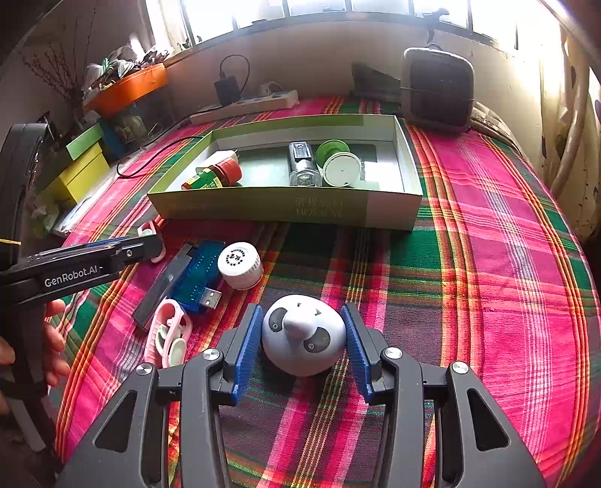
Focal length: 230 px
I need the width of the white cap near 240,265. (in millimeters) 26
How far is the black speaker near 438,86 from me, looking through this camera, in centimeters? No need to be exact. 22
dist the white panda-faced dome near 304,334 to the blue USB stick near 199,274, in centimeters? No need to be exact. 9
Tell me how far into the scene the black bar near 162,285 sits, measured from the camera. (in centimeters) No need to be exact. 15
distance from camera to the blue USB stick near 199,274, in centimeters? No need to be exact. 15
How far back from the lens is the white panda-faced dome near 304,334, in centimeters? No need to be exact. 10
